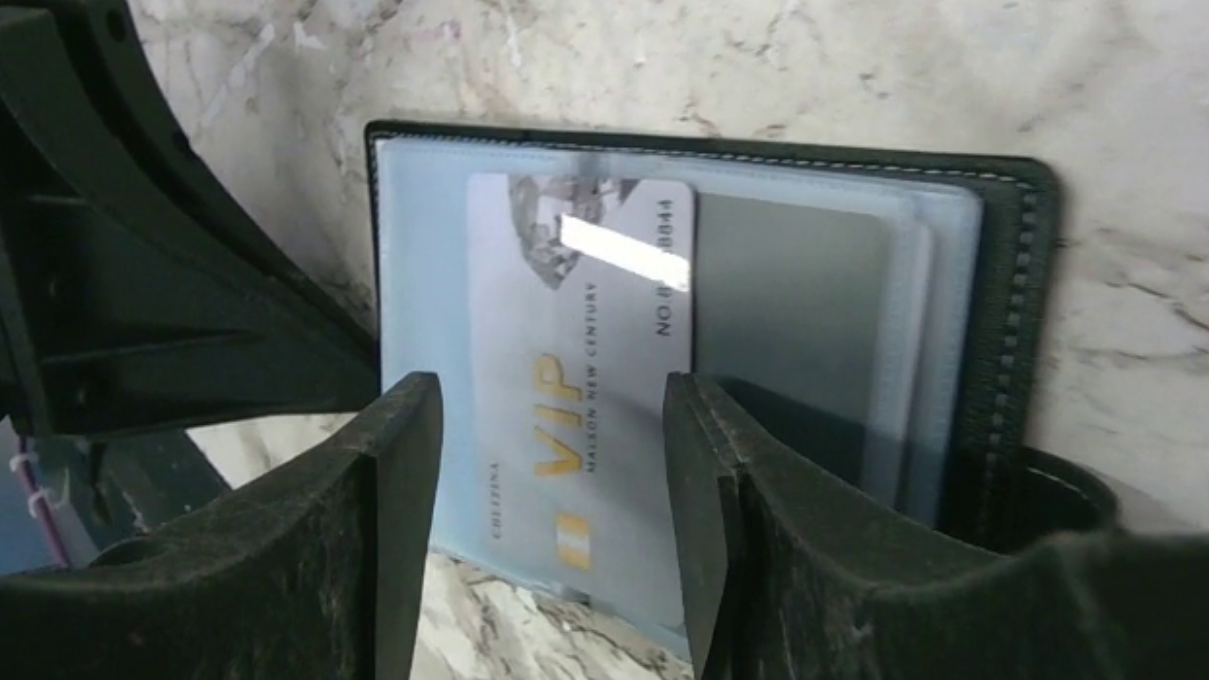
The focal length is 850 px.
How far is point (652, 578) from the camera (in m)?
0.168
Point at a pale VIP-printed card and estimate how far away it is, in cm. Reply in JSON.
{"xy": [580, 241], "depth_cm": 16.5}
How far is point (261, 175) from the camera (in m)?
0.268
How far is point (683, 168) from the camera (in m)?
0.149
